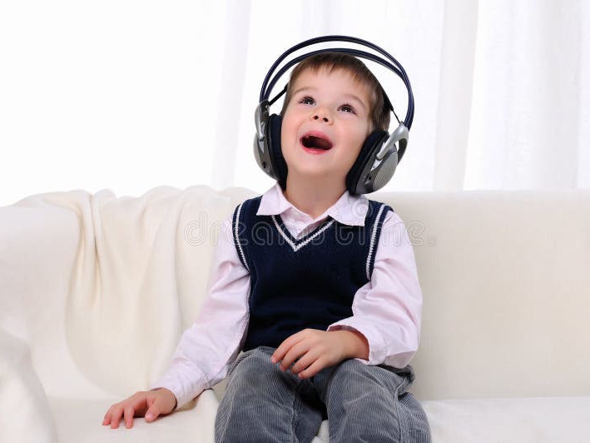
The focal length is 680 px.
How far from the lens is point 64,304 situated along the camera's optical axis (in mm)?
1407

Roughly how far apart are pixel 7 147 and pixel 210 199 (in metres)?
1.10

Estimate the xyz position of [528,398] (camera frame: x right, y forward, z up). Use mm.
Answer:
(443, 1285, -335)

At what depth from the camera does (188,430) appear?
3.52ft

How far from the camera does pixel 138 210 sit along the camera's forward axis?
5.10ft

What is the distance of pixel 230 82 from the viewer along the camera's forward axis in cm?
225

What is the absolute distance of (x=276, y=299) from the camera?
127 centimetres

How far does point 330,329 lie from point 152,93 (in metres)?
1.38

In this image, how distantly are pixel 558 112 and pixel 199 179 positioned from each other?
119cm

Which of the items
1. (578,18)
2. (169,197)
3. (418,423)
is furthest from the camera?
(578,18)

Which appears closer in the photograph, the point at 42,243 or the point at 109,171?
the point at 42,243

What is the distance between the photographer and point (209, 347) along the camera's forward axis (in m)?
1.25

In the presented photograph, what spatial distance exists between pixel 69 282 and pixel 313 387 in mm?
606

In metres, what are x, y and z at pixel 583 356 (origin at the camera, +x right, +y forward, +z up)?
(0.60, 1.40, -0.28)

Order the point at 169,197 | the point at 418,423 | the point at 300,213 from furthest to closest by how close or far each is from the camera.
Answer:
1. the point at 169,197
2. the point at 300,213
3. the point at 418,423

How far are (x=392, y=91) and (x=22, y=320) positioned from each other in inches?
53.4

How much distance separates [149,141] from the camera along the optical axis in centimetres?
230

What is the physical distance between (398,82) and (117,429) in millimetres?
1489

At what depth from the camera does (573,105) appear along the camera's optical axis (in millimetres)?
2149

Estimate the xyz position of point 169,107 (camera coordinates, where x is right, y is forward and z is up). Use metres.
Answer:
(-0.42, 2.29, 0.38)

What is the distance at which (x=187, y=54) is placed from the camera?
2268mm

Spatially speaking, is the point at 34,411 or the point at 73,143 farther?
the point at 73,143

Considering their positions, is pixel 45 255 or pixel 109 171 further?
pixel 109 171
